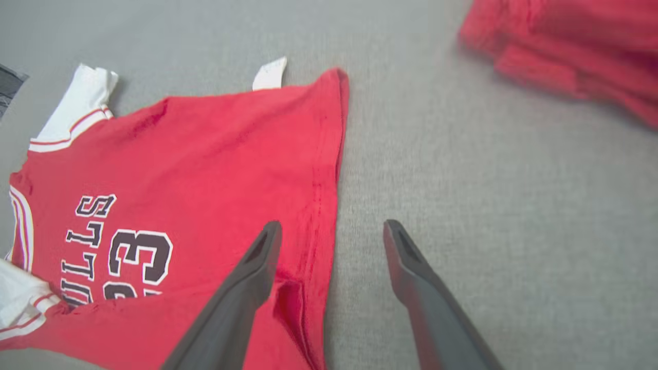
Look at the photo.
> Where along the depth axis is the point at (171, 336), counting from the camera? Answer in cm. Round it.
Roughly 18 cm
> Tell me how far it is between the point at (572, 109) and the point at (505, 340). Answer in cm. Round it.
Roughly 14 cm
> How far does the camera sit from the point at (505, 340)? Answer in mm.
Roughly 131 mm
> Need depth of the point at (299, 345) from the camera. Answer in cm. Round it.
Roughly 15 cm
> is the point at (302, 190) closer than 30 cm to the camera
Yep
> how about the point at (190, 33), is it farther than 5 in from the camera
Yep
